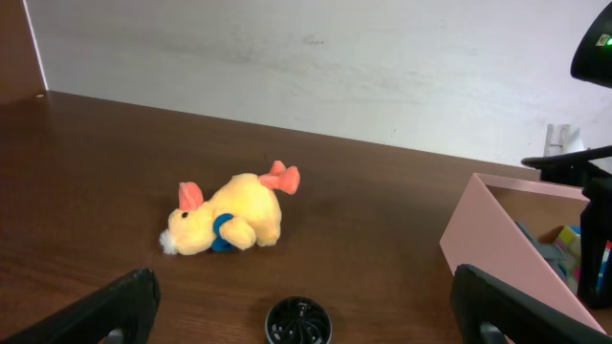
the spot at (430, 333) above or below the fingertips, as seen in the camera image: below
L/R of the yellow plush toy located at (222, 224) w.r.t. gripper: left
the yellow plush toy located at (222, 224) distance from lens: 29.2 cm
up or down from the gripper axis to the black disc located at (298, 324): down
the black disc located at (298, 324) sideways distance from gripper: left 0.6 cm
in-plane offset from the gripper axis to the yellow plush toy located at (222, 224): left 8.0 cm / down 10.0 cm
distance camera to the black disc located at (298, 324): 23.1 cm
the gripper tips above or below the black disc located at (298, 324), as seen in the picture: above
